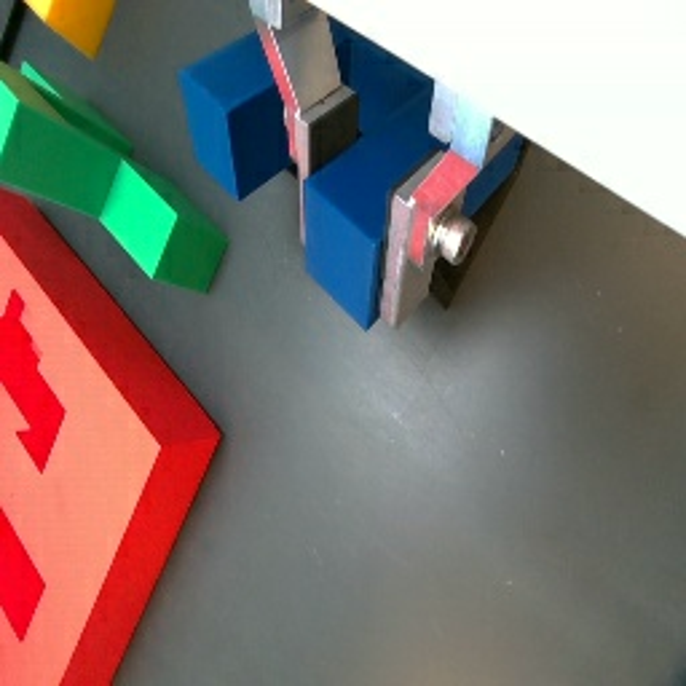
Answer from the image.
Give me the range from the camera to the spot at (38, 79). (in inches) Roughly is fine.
10 in
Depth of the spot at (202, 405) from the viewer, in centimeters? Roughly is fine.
26 cm
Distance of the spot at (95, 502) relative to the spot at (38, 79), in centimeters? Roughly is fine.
21 cm
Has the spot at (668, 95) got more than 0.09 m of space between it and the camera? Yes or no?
No
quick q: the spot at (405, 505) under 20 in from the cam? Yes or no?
Yes
